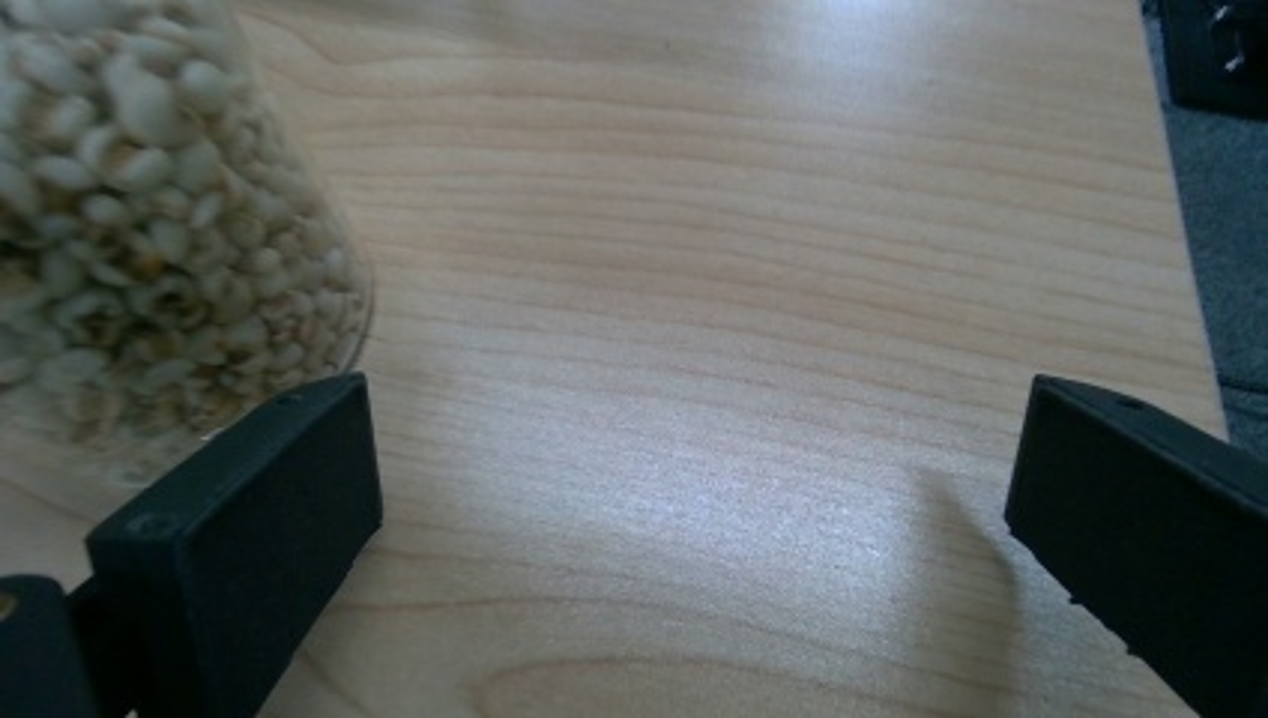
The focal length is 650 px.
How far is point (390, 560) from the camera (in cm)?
10.0
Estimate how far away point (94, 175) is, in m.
0.068
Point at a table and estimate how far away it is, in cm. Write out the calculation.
Location: (779, 300)
Opposite edges: (363, 359), (1206, 359)
Size in pixels = 1206 − 363 = 843 px
Actual size ≈ 15.2 cm
Depth = focal length × actual size / size in pixels = 650 × 15.2 / 843 = 11.7 cm
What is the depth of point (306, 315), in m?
0.101
